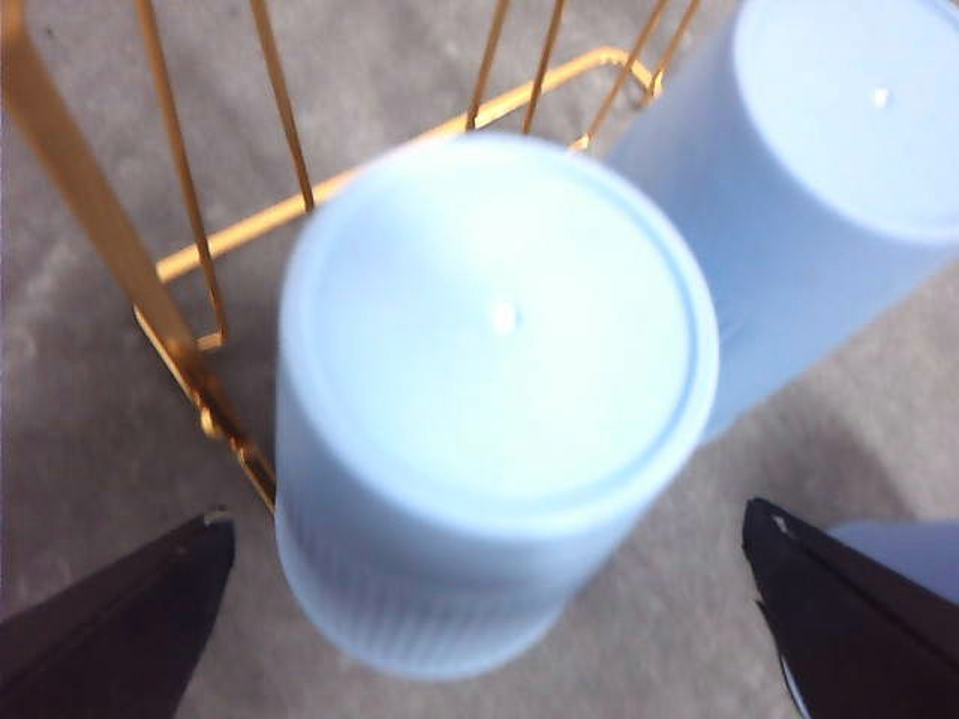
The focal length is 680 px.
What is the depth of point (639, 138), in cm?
13.5
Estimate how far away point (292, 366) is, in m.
0.078
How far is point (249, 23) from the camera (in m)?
0.285
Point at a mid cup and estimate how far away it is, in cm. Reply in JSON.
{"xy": [839, 165], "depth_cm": 10.6}
